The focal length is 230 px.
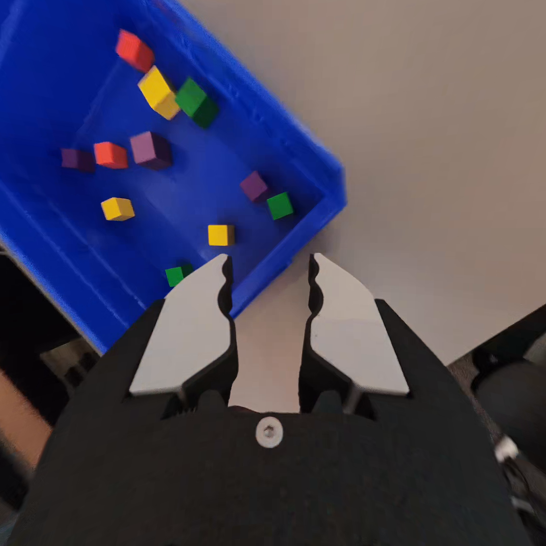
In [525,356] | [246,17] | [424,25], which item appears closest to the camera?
[424,25]

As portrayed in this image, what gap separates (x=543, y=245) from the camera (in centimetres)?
18.5

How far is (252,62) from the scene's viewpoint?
21.6 cm

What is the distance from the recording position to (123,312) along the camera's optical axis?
0.208m

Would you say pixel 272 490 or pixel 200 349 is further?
pixel 200 349

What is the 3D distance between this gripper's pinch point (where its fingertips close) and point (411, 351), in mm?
91

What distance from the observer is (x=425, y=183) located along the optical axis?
0.198 m

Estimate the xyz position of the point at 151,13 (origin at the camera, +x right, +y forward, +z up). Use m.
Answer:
(-0.089, 0.169, 0.191)

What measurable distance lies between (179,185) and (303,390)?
0.264 m

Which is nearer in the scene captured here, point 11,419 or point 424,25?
point 424,25

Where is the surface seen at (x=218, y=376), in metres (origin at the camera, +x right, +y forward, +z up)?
(-0.017, 0.069, -0.031)

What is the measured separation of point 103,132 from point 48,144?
5.9 centimetres

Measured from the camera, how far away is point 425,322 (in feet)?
0.709

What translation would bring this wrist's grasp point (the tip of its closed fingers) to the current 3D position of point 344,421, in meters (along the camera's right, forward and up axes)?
(0.017, -0.093, -0.042)

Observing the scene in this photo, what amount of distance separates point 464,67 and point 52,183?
1.321 feet

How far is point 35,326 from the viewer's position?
0.385 metres

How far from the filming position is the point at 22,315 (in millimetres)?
382

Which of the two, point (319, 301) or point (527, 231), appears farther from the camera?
point (527, 231)

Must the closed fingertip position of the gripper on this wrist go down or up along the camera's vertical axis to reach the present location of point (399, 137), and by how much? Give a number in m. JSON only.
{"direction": "up", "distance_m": 0.107}

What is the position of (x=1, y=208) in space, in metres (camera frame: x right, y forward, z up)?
(-0.234, 0.198, 0.056)

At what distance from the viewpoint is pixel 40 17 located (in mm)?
188

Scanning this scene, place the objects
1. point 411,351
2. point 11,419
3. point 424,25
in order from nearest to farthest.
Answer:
point 411,351, point 424,25, point 11,419

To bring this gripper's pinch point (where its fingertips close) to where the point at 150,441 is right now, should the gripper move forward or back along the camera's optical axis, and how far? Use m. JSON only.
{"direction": "back", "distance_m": 0.096}

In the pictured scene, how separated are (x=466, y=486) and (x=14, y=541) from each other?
8.2 centimetres

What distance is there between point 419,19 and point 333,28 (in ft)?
0.216

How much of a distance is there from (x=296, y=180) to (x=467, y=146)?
0.141m

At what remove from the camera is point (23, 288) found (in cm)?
42.4
